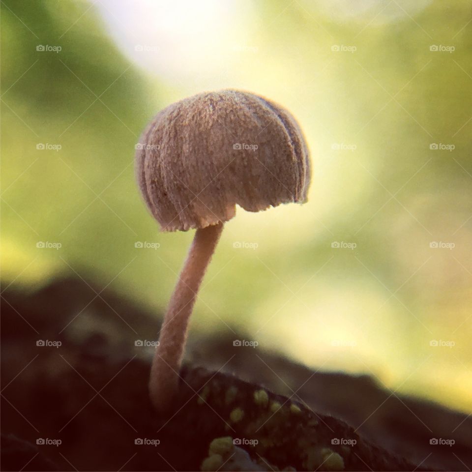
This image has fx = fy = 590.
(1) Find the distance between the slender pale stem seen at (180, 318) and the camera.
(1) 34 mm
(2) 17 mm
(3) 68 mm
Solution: 1
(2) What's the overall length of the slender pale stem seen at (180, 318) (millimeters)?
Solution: 11 mm
